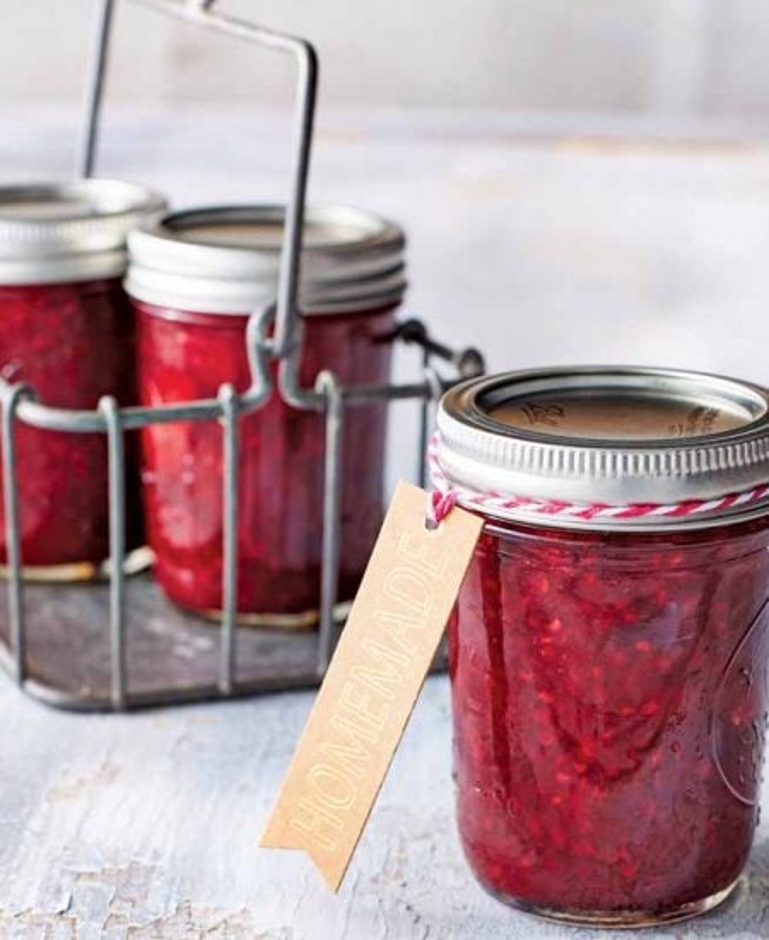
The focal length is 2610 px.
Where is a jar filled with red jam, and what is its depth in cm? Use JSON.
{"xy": [277, 436], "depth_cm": 67.7}
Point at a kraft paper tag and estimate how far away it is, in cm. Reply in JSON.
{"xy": [371, 682], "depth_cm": 55.2}
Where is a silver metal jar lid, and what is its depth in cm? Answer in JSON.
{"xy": [253, 260], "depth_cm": 65.8}
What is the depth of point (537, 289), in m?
0.864
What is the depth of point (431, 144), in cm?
85.1
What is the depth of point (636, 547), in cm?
52.8
